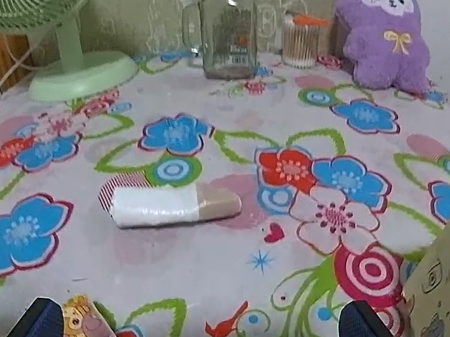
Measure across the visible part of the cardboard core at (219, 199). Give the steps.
True size ≈ 3.1 cm
Opposite edges: (197, 202), (239, 197)
Apparent size = √((239 - 197)² + (202 - 197)²) = 42 px
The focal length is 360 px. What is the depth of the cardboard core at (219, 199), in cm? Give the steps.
Depth = focal length · true size / apparent size = 360 · 3.1 / 42 = 26.6 cm
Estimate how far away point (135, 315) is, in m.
0.204
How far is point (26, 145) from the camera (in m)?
0.372
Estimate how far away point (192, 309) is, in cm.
20.6
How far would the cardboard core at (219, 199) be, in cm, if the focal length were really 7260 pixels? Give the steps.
Depth = focal length · true size / apparent size = 7260 · 3.1 / 42 = 535.9 cm
